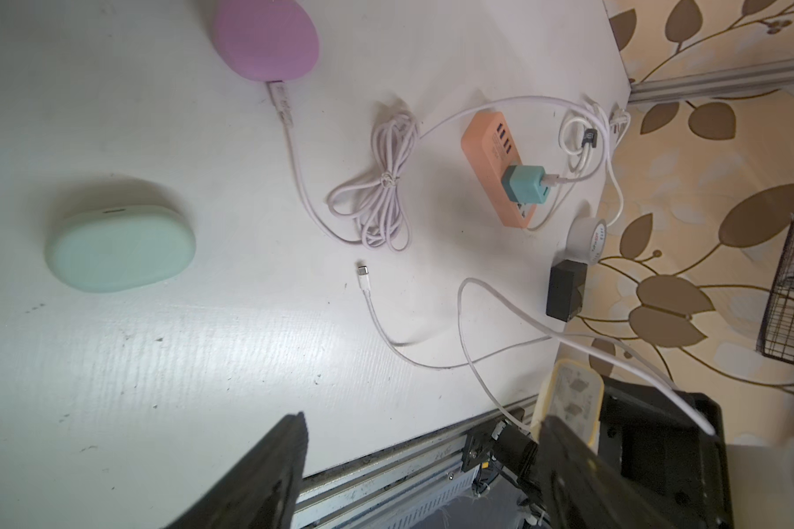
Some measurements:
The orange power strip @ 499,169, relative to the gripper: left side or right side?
right
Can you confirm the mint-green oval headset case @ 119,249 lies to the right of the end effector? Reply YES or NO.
NO
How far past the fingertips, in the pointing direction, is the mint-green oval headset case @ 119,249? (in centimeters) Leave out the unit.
7.5
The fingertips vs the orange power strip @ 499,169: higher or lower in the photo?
lower
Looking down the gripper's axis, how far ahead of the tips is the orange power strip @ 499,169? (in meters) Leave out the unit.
0.299
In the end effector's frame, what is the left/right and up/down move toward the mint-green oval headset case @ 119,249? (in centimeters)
left by 15.5, up by 2.6
